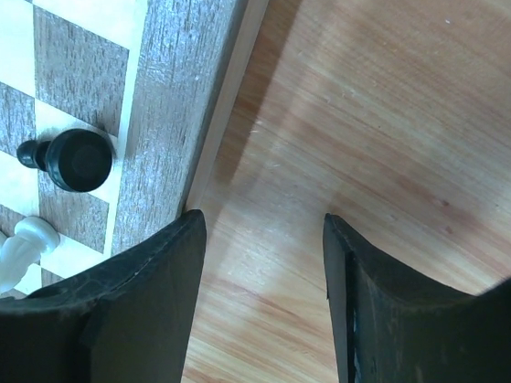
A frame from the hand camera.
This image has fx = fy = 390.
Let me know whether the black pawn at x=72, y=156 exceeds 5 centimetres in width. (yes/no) no
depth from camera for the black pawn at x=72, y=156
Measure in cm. about 14 centimetres
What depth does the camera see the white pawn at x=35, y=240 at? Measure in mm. about 172 millimetres
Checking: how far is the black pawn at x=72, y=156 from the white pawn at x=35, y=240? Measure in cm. about 6 centimetres
